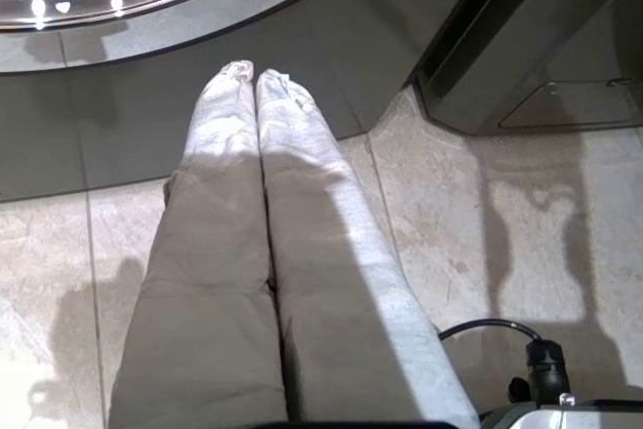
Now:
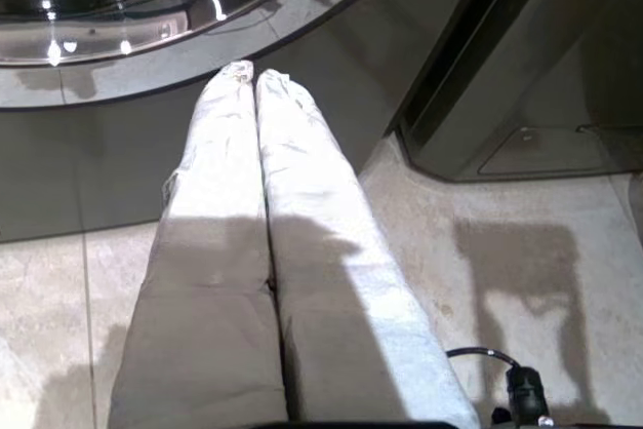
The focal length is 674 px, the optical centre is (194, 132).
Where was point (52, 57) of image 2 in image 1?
[41, 18]
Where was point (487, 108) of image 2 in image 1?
[513, 61]
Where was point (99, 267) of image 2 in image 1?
[104, 226]
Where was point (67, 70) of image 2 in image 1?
[67, 32]
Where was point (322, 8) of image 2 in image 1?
out of view
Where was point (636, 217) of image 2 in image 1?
out of view
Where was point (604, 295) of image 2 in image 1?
[625, 253]
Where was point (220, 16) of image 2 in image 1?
out of view
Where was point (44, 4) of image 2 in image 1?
out of view
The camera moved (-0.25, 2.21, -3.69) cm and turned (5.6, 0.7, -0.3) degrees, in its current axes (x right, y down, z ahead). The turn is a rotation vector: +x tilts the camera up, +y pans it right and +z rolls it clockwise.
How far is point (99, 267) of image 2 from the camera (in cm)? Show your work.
In image 1: (104, 226)
Lens distortion: small
Corrected for the turn = (104, 226) rotated by (-5.6, -0.7, 0.3) degrees = (93, 294)
Parallax in y = 294 − 267 = 27 px
Pixels from centre = 294 − 132 = 162 px
Depth = (focal length × move down − pixels from centre × move ahead) ÷ parallax = (674 × 2.21 − 162 × (-3.69)) ÷ 27 = (1489.54 − (-597.78)) ÷ 27 = 2087.32 ÷ 27 = 77.3 cm
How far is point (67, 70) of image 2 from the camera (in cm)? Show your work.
In image 1: (67, 32)
Lens distortion: small
Corrected for the turn = (67, 32) rotated by (-5.6, -0.7, 0.3) degrees = (60, 98)
Parallax in y = 98 − 70 = 28 px
Pixels from centre = 98 − 132 = -34 px
Depth = (focal length × move down − pixels from centre × move ahead) ÷ parallax = (674 × 2.21 − (-34) × (-3.69)) ÷ 28 = (1489.54 − 125.46) ÷ 28 = 1364.08 ÷ 28 = 48.7 cm
